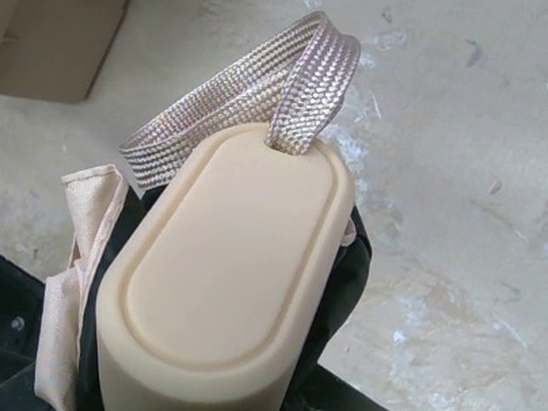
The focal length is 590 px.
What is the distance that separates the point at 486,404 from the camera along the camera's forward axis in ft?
1.445

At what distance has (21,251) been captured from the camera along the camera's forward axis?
24.23 inches

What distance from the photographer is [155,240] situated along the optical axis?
0.089 m

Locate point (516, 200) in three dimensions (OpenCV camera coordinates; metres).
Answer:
(0.164, -0.004, 0.432)

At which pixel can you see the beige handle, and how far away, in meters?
(216, 282), 0.086 meters

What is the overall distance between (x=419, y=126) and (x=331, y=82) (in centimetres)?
36.2

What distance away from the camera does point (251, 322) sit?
0.272 ft

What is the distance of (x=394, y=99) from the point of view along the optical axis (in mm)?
463

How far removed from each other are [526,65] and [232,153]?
1.248ft

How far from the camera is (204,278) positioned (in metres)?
0.086

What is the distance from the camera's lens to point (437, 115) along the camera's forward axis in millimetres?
451

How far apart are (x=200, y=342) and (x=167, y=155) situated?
0.047 m

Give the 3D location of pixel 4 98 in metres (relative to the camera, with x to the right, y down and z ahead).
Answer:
(-0.300, -0.120, 0.620)

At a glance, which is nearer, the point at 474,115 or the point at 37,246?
the point at 474,115

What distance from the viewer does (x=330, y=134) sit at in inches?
18.92

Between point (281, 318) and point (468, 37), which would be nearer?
point (281, 318)

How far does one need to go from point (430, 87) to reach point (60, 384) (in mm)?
410

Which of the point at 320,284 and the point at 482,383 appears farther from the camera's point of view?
the point at 482,383
